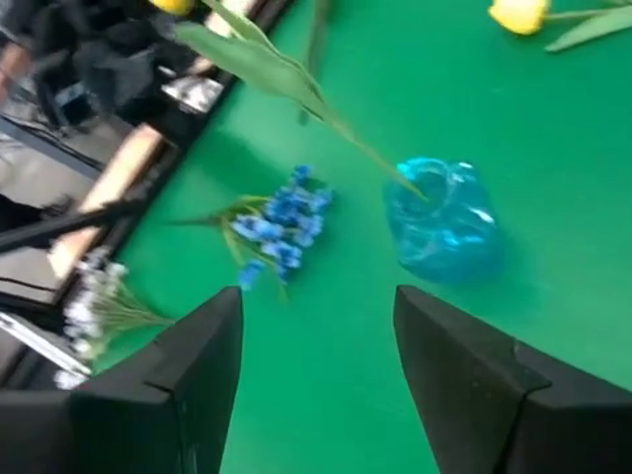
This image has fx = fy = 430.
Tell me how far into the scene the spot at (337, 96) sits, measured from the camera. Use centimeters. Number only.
52

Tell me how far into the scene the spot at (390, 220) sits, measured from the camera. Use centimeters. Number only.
31

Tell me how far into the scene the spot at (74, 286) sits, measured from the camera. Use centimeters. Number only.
66

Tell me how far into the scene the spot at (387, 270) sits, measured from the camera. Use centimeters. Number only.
41

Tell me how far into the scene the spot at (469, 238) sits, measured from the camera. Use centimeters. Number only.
29

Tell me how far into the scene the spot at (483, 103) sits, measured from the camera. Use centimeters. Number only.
42

